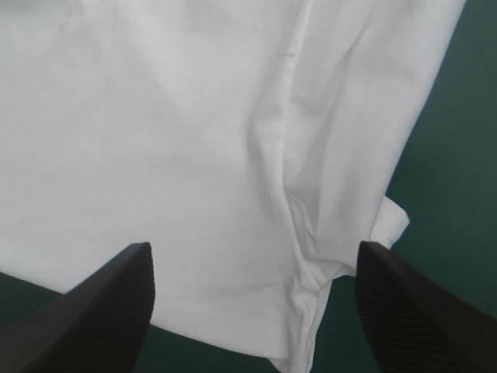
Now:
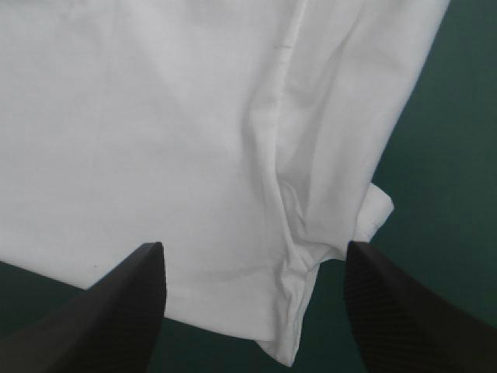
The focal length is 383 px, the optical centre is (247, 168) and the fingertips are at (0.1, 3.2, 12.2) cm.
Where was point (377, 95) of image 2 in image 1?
[388, 106]
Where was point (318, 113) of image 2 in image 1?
[327, 124]
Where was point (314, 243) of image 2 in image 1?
[325, 261]
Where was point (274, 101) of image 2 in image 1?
[280, 112]
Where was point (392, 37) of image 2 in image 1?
[403, 44]
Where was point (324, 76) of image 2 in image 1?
[331, 85]
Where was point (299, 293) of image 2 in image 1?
[311, 311]
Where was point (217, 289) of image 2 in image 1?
[225, 305]
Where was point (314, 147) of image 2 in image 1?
[323, 160]
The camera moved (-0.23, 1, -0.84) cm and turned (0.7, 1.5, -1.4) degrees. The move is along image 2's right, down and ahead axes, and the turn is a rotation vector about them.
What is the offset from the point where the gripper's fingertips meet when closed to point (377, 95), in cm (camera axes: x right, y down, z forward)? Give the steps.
Same point in image 1: (388, 106)
Lens distortion: small
With the camera's turn undone = (388, 106) rotated by (-0.7, -1.5, 1.4) degrees = (378, 115)
Shift in y = 115 - 95 = 20 px
Pixels from centre = 115 - 168 = -53 px
Depth = (focal length * move down - pixels from centre * move ahead) / shift = (383 * 1 - (-53) * (-0.84)) / 20 = (383 - 44.52) / 20 = 338.48 / 20 = 16.9 cm
Right of the camera = (x - centre x) * depth / focal length = (377 - 247) * 16.9 / 383 = 5.7 cm
Down from the camera = (y - centre y) * depth / focal length = (95 - 168) * 16.9 / 383 = -3.2 cm
Offset = (right, down, depth) - fingertips = (5.7, -3.2, 16.9) - (0.1, 3.2, 12.2) = (5.6, -6.4, 4.7) cm
If I closed now, would that point be between the fingertips? no
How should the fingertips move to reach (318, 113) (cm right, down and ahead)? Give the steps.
Same point in image 1: (327, 124)
Lens distortion: small
With the camera's turn undone = (327, 124) rotated by (-0.7, -1.5, 1.4) degrees = (317, 131)
Shift in y = 131 - 113 = 18 px
Pixels from centre = 131 - 168 = -37 px
Depth = (focal length * move down - pixels from centre * move ahead) / shift = (383 * 1 - (-37) * (-0.84)) / 18 = (383 - 31.08) / 18 = 351.92 / 18 = 19.6 cm
Right of the camera = (x - centre x) * depth / focal length = (318 - 247) * 19.6 / 383 = 3.6 cm
Down from the camera = (y - centre y) * depth / focal length = (113 - 168) * 19.6 / 383 = -2.8 cm
Offset = (right, down, depth) - fingertips = (3.6, -2.8, 19.6) - (0.1, 3.2, 12.2) = (3.5, -6.0, 7.4) cm
If I closed now, would that point be between the fingertips? no
